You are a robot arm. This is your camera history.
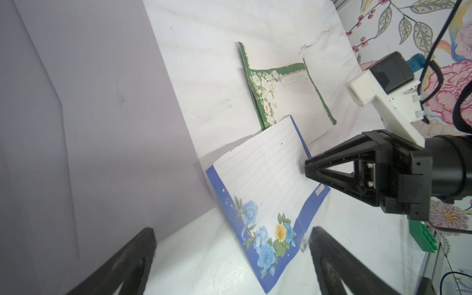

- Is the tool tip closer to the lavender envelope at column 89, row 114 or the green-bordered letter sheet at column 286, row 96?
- The lavender envelope.
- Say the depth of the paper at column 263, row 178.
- 192 mm.
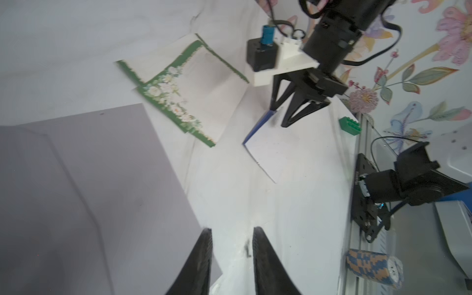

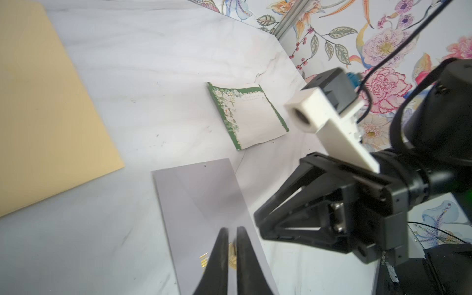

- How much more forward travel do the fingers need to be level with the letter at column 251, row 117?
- 258 mm.
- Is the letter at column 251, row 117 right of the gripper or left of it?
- Right.
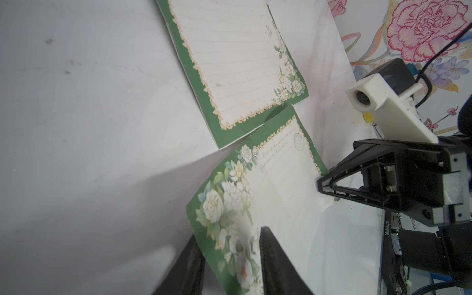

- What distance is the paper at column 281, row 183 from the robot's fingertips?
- 77 mm.
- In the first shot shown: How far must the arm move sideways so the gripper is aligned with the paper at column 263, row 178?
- Right by 34 mm.
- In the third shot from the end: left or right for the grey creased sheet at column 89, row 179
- Left.
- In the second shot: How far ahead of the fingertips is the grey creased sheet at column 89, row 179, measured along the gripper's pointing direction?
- 69 mm.
